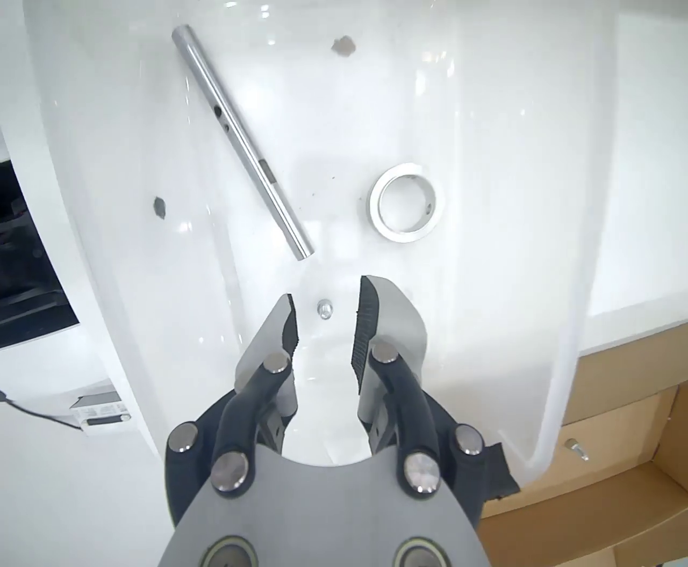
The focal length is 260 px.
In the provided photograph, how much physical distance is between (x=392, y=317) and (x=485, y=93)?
18.6 cm

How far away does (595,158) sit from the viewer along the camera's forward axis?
192 mm

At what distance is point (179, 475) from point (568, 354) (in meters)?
0.319

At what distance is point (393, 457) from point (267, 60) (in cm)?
21.8

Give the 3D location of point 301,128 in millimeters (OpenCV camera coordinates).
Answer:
(-23, -106, 174)

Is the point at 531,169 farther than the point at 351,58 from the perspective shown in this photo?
Yes

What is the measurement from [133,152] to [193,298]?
111mm

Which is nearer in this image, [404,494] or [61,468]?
[404,494]

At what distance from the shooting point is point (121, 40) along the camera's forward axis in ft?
0.502

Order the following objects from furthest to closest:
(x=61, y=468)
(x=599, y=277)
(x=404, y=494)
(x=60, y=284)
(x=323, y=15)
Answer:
1. (x=61, y=468)
2. (x=599, y=277)
3. (x=60, y=284)
4. (x=323, y=15)
5. (x=404, y=494)

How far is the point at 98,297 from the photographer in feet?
0.633

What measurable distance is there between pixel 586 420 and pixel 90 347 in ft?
1.550

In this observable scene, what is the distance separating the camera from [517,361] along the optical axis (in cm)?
23.8

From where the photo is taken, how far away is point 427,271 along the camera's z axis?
0.209m

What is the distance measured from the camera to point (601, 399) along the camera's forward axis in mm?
248

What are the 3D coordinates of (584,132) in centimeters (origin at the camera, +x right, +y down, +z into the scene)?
(19.9, -12.2, 18.6)

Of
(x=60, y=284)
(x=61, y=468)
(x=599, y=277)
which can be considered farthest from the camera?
(x=61, y=468)

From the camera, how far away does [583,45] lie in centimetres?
16.9

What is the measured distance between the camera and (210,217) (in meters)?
0.187

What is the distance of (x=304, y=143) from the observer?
17.7 centimetres

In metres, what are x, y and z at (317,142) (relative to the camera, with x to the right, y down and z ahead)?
(-0.012, -0.098, 0.177)

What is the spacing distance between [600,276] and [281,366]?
0.970 feet

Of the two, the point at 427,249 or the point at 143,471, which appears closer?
the point at 427,249
